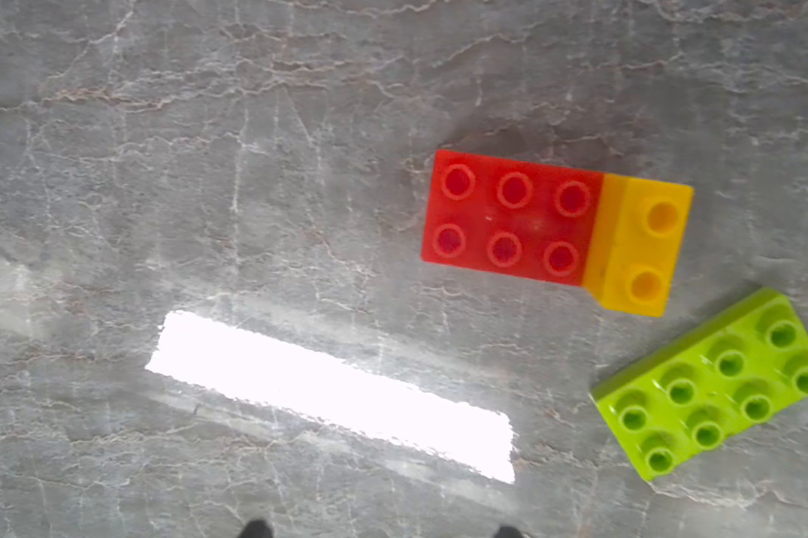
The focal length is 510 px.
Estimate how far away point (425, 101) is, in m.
0.163
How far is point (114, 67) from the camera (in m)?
0.173
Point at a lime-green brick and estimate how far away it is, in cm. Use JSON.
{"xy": [742, 365], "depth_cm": 15.5}
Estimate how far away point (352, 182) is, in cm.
17.1
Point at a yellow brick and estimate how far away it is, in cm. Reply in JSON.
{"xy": [643, 212], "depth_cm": 12.2}
